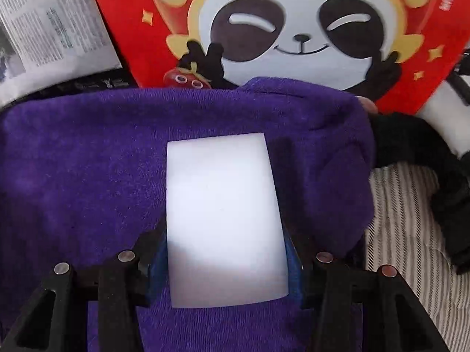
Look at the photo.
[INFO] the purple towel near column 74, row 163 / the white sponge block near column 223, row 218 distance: 5.2 inches
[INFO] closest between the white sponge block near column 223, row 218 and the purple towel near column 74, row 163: the white sponge block
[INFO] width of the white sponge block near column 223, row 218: 2.0 inches
